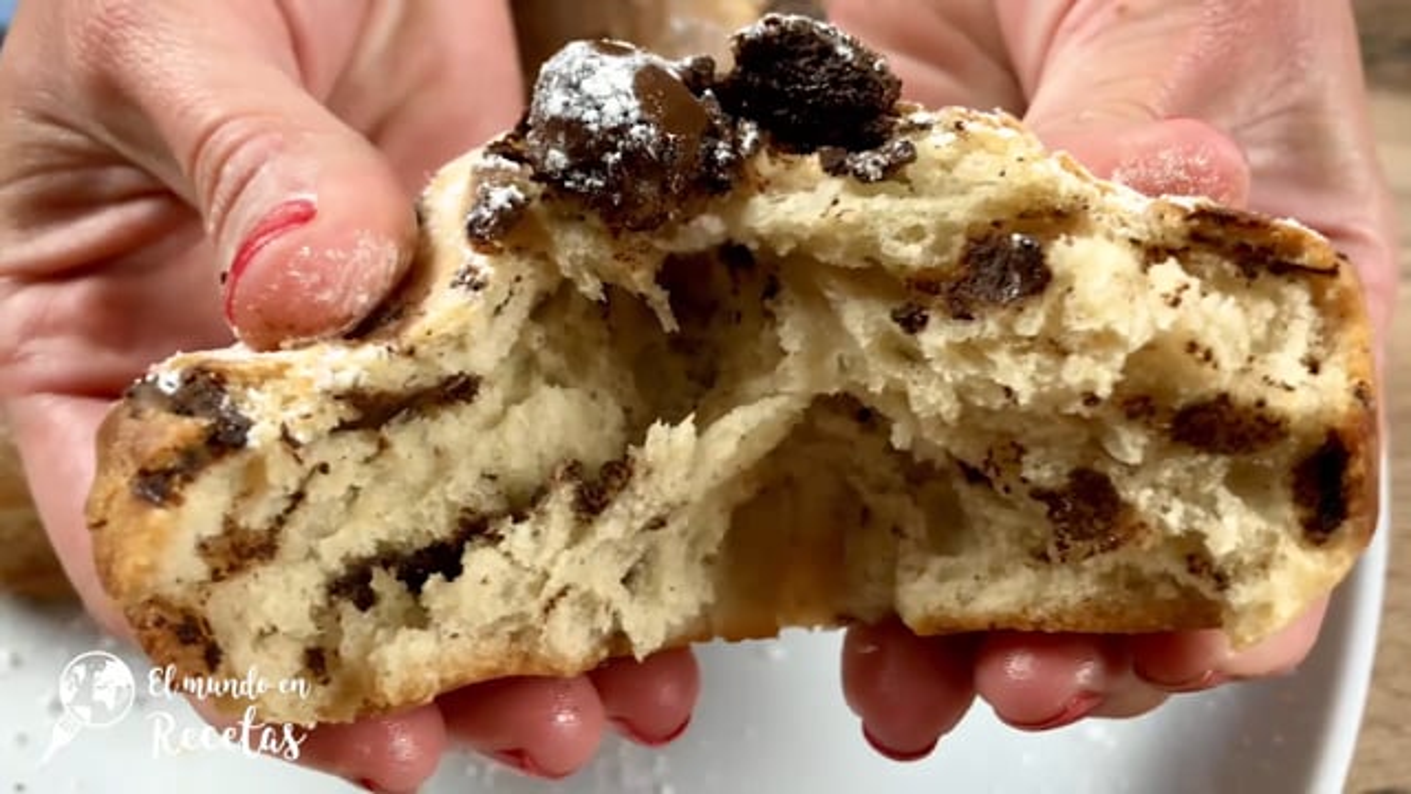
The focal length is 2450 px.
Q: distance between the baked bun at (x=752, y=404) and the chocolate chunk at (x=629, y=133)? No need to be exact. Roughly 4 centimetres.
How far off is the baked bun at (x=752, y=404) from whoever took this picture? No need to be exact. Roughly 25 centimetres.
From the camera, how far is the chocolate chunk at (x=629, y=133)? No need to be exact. Roughly 23 centimetres.
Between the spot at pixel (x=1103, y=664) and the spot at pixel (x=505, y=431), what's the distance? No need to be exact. Roughly 7 centimetres.
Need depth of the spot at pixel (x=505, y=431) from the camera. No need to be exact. Roughly 25 centimetres.
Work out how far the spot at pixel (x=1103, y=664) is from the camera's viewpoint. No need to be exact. Roughly 27 centimetres.
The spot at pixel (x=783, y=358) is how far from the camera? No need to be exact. Roughly 25 centimetres.
